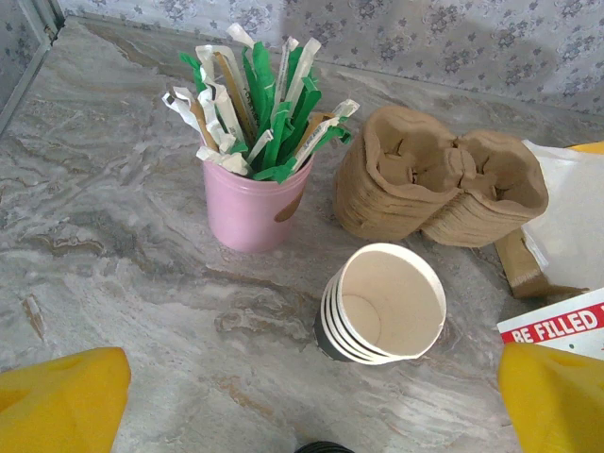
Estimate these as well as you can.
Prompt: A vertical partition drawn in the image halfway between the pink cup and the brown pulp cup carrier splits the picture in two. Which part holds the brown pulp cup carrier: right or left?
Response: right

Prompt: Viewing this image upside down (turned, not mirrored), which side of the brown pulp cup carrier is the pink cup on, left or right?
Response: right

